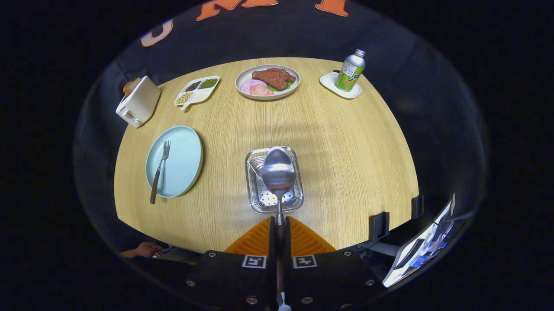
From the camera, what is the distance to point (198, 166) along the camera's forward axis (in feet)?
0.901

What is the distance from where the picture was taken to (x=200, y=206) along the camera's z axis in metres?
0.279

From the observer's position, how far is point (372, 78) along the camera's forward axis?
50.6cm

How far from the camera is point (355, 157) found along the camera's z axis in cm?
31.7

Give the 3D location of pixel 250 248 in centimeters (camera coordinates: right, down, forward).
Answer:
(-2.2, 7.2, 8.2)

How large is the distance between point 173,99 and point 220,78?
227 mm

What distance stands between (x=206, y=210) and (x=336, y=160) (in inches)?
12.97

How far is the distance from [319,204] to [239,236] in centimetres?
19.2

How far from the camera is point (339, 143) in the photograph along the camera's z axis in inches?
12.98

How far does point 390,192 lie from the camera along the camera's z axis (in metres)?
0.286

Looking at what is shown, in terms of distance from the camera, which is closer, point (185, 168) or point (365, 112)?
point (185, 168)

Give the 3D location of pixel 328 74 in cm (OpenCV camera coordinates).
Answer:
(18.0, -37.0, 41.4)

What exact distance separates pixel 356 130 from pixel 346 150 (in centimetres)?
8.5

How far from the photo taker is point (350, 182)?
297 millimetres

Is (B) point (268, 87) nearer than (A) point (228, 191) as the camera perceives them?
No

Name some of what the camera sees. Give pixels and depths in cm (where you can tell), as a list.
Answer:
- square wire cutlery holder (252, 166)
- wooden-handled fork (155, 185)
- shiny steel spoon (278, 175)
- round pale-blue plate (184, 162): 30.6 cm

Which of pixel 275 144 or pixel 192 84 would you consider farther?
pixel 192 84

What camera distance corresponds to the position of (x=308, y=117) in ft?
1.164
